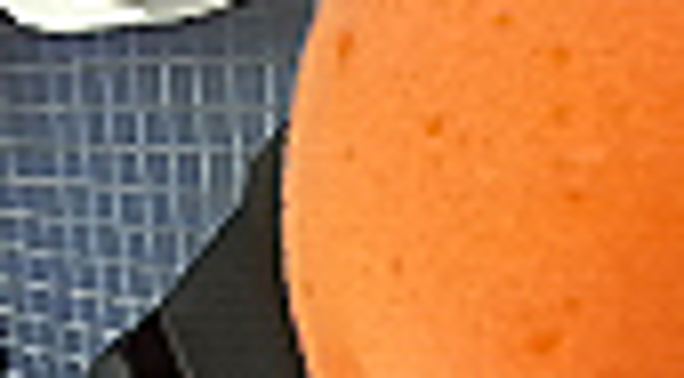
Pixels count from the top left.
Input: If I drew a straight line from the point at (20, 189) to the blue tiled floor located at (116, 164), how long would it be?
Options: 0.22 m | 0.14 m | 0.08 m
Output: 0.22 m
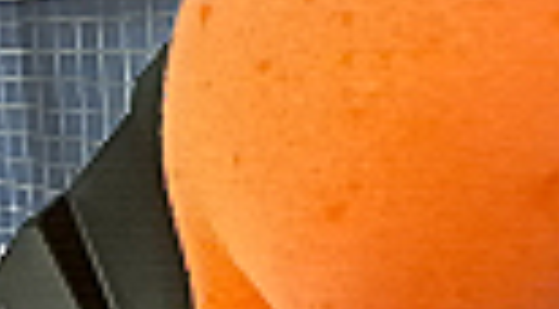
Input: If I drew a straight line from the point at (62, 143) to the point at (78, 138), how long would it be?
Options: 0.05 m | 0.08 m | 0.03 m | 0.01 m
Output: 0.05 m
